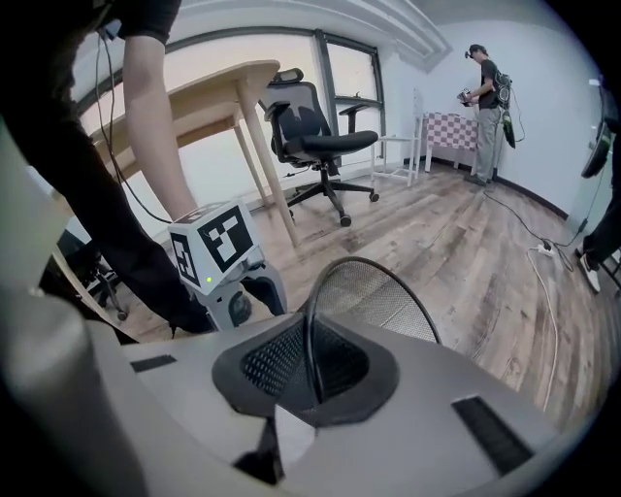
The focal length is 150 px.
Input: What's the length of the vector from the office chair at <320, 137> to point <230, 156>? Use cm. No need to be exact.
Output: 111
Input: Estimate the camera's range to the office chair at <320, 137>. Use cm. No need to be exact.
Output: 56
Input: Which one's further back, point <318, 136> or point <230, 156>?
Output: point <230, 156>
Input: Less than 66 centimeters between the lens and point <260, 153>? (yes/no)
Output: yes
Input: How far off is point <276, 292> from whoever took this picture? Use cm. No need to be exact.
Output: 22
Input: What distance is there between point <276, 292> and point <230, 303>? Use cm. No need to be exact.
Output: 8
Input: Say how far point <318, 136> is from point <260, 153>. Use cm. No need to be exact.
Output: 28
